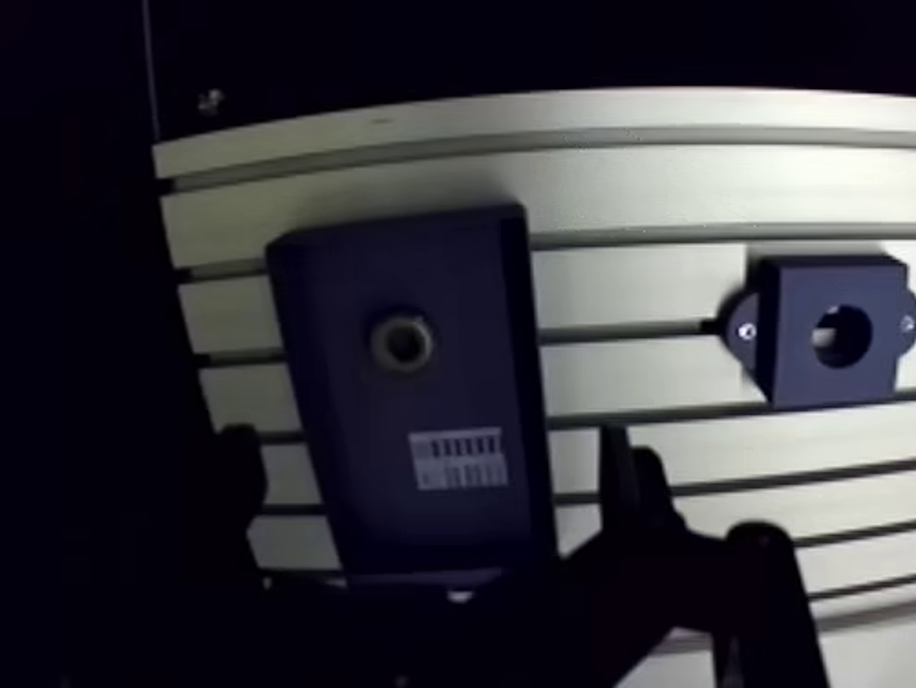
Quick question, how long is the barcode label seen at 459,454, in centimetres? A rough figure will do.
My estimate is 5 centimetres.
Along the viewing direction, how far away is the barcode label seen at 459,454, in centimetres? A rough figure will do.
Somewhere near 38 centimetres.
